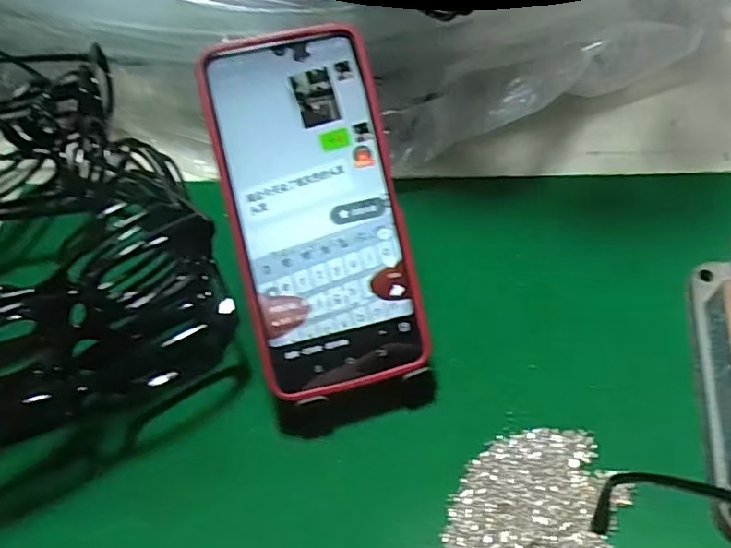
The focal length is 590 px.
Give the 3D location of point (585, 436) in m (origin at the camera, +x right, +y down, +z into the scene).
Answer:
(0.104, 0.077, 0.279)

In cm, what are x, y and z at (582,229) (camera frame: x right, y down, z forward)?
(12.7, -2.6, 34.6)

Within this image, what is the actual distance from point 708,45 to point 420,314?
357 mm

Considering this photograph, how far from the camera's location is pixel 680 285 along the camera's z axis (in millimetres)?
318

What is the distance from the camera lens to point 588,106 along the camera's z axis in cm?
42.7

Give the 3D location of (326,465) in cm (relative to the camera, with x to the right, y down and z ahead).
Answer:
(-1.9, 9.2, 28.4)

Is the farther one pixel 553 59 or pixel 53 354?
pixel 553 59

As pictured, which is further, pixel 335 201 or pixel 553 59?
pixel 553 59

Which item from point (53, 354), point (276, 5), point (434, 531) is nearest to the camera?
point (434, 531)

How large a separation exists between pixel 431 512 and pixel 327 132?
0.182 m

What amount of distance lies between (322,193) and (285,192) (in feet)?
0.058

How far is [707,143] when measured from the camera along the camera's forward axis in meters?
0.395

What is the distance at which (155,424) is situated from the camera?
29.9cm

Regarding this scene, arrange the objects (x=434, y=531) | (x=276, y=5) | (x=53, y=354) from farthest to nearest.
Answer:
(x=276, y=5) → (x=53, y=354) → (x=434, y=531)

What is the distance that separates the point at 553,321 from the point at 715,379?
79 millimetres

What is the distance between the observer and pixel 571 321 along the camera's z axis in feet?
1.038

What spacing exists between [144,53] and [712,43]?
1.424 ft

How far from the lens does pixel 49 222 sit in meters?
0.381

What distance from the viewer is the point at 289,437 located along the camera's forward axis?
0.956ft

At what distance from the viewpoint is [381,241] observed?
285mm

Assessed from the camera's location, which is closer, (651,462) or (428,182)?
(651,462)

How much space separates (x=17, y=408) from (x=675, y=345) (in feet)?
1.063

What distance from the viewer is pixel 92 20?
40.3 cm
